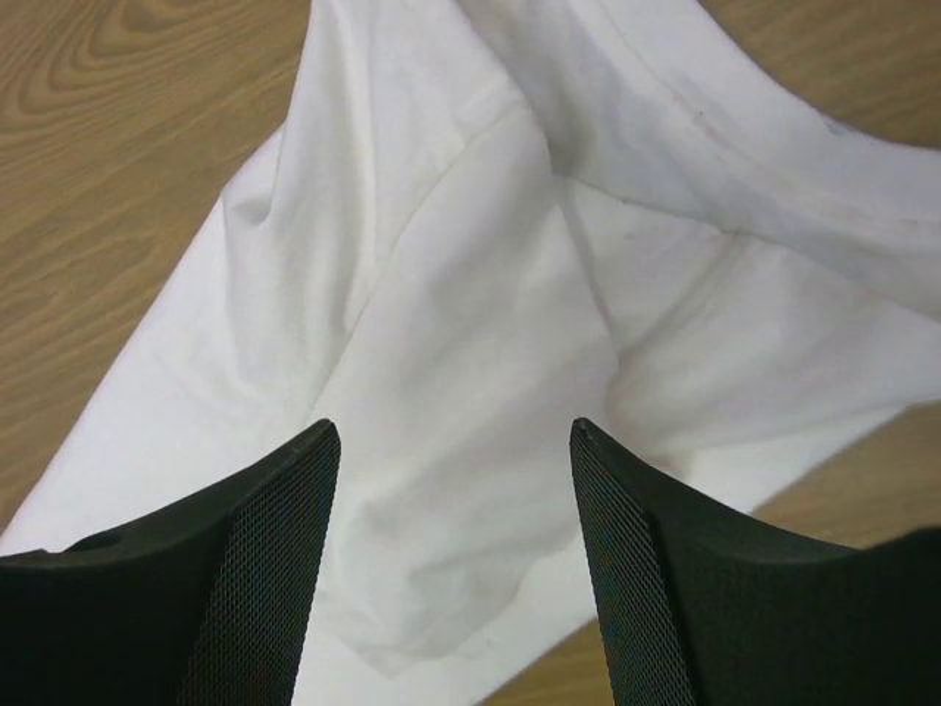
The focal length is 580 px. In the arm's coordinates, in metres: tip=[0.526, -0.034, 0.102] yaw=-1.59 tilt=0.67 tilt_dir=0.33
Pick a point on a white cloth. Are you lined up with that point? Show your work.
White cloth: pixel (521, 216)
Where the gripper would land if lowered vertically: (512, 356)
Offset right in the image ≈ 0.003 m
Offset up in the image ≈ 0.053 m
Image right, in the arm's axes = (cos(yaw), sin(yaw)) = (cos(-1.59), sin(-1.59)) = (-0.019, -1.000)
Image up, in the arm's axes = (-sin(yaw), cos(yaw)) = (1.000, -0.019)
Move = offset right * image right + offset up * image up = 0.003 * (-0.019, -1.000) + 0.053 * (1.000, -0.019) = (0.053, -0.004) m
Goal = tip + move = (0.526, -0.034) + (0.053, -0.004) = (0.579, -0.038) m
Length of the move = sqrt(0.053^2 + (-0.004)^2) = 0.053 m
Lined up (within 0.02 m)? 0.053 >= 0.02, so no
